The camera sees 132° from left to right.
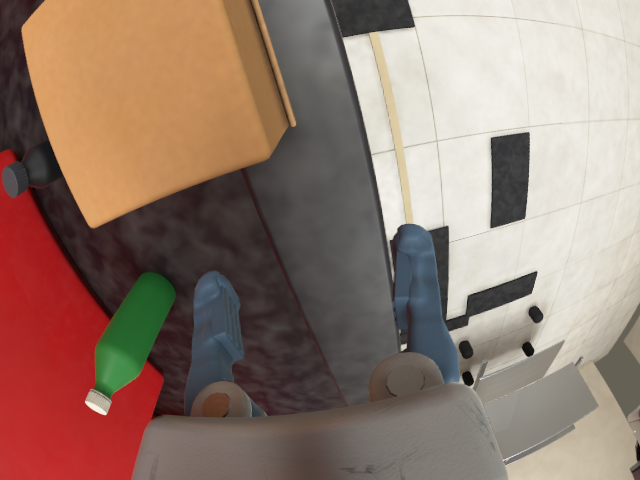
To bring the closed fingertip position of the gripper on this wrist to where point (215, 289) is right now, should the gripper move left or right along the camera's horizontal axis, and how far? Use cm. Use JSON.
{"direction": "left", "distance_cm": 3.9}

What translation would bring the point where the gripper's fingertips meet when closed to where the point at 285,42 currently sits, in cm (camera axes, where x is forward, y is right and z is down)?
(9.1, -2.8, -19.7)

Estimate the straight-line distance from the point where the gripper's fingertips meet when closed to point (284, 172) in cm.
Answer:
18.2

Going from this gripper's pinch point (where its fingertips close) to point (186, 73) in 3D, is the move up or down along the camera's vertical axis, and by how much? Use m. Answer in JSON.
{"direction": "up", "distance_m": 0.074}

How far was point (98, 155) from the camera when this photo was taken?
9.4 cm

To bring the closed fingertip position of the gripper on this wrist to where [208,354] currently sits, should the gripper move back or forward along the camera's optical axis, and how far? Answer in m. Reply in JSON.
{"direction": "back", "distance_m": 0.039}

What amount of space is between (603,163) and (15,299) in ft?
9.061

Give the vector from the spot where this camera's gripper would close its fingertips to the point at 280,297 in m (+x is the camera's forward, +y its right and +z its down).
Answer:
(0.313, -0.059, 0.079)

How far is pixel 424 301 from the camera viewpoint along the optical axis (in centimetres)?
7.9

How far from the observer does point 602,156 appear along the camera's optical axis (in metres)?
1.175

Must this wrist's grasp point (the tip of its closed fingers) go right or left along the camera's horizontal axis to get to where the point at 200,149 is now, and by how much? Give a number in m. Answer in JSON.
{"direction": "left", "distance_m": 0.042}

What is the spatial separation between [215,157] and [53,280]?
0.491 m

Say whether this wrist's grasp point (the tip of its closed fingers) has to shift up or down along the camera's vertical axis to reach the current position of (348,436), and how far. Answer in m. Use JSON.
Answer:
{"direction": "down", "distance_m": 0.020}

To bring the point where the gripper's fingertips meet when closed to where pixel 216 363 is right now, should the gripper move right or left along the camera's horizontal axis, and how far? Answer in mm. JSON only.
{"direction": "left", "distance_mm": 29}

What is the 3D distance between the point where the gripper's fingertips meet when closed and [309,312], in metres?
0.279

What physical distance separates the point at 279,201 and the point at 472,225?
1465 millimetres

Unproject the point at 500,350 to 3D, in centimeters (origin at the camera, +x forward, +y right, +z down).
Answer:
(215.8, 174.7, 106.9)

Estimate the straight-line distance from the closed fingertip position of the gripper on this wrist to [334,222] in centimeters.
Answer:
19.5

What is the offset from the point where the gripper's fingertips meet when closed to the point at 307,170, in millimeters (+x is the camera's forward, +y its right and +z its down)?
(159, -9, -84)

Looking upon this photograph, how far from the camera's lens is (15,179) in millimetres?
174
